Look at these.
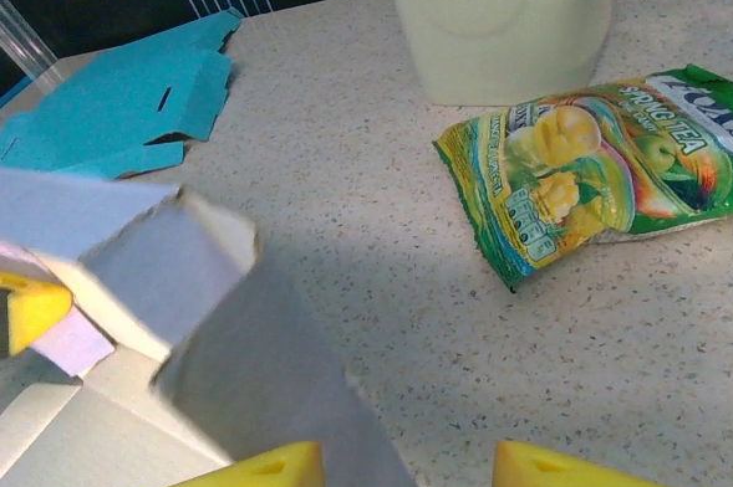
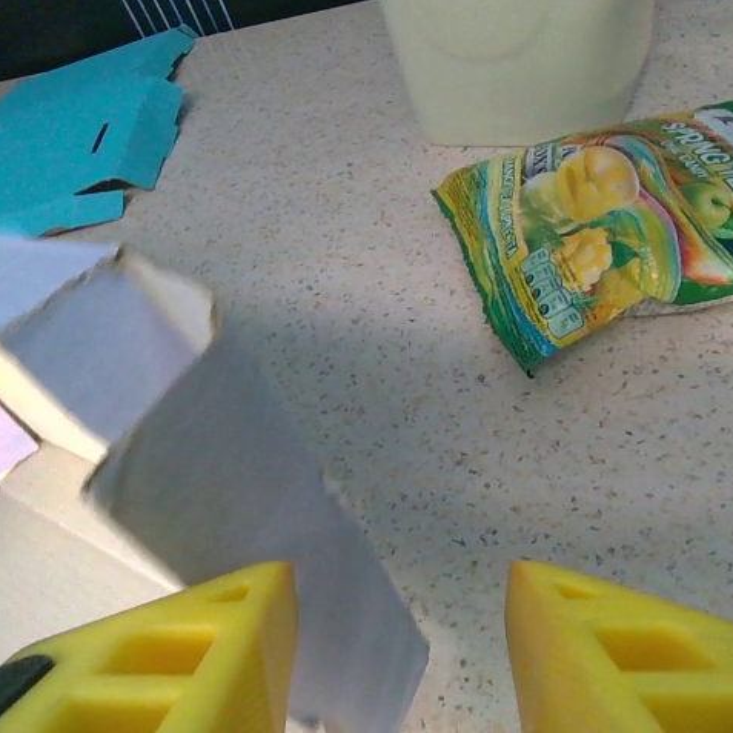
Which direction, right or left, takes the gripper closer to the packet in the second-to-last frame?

right

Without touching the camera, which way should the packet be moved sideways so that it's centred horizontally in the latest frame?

left

